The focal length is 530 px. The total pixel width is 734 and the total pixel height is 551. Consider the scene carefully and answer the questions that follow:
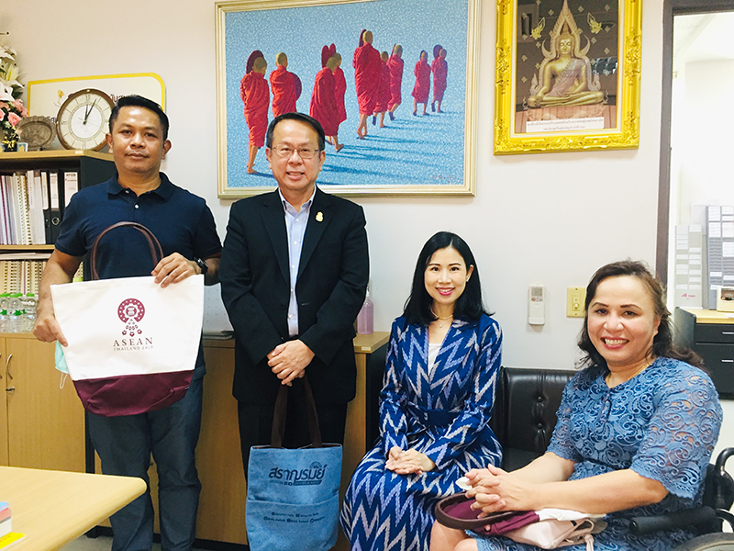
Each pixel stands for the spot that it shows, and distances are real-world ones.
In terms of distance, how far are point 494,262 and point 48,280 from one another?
1.79m

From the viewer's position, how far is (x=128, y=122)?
6.08 ft

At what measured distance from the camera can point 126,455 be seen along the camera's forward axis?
191cm

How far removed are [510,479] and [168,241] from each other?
1.37m

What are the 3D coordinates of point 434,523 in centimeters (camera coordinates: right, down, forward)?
(20, 72, 155)

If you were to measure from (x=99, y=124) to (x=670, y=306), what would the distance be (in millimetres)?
4545

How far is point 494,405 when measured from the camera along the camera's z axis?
2.04 meters

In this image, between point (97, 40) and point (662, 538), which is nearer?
point (662, 538)

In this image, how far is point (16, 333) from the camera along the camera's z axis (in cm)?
232

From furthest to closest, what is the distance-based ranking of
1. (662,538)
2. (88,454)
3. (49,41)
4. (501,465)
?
(49,41) → (88,454) → (501,465) → (662,538)

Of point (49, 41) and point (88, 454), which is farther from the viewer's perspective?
point (49, 41)

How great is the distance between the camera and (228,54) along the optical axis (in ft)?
8.14

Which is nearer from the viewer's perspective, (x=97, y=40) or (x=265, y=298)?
(x=265, y=298)

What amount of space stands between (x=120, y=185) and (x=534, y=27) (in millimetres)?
1772

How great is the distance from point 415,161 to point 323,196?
22.0 inches

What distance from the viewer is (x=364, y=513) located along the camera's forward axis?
1729 mm

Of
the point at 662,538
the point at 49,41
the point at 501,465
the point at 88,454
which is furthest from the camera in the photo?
the point at 49,41

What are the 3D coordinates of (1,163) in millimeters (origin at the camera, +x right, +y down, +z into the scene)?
(-1747, -533, 2533)

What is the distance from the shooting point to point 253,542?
1763 mm

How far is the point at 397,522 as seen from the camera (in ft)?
5.52

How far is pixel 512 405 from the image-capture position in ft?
6.75

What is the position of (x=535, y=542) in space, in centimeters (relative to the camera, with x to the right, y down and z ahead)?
(38, 61, 121)

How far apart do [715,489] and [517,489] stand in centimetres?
50
